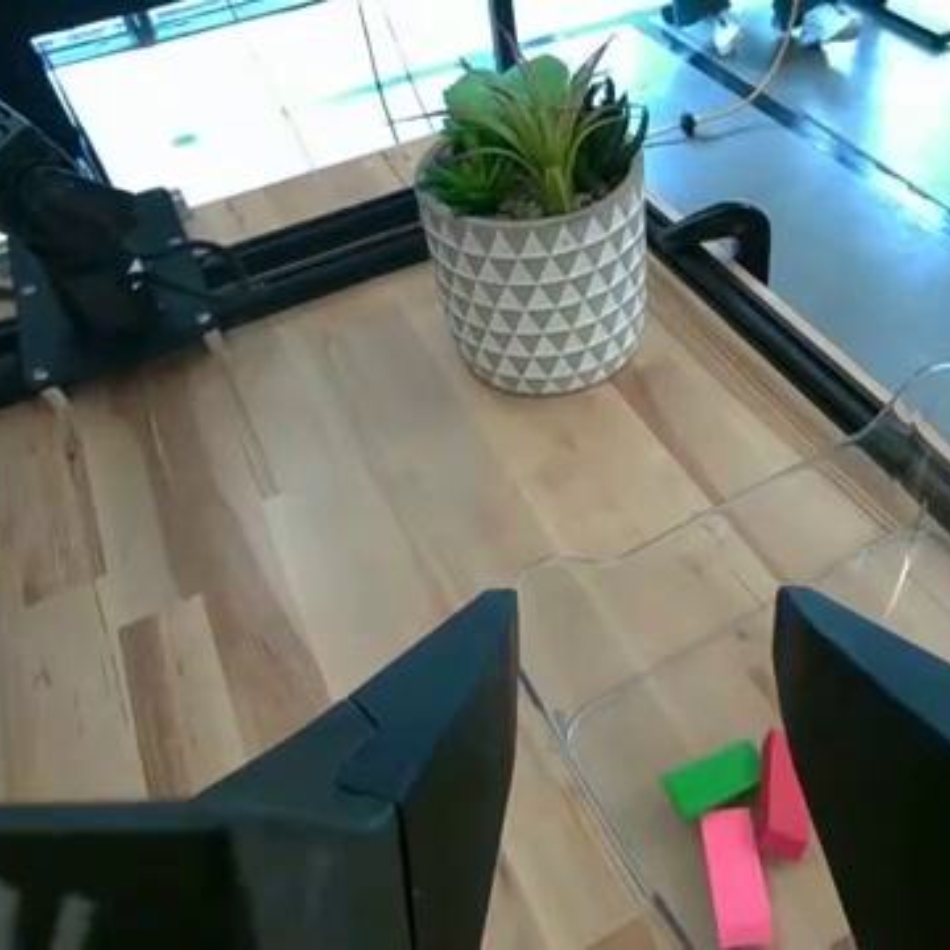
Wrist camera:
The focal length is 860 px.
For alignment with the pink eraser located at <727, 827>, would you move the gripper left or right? Right
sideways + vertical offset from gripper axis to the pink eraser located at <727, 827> Right 2.1 in; down 8.0 in
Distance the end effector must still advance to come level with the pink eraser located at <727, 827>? 7.3 in
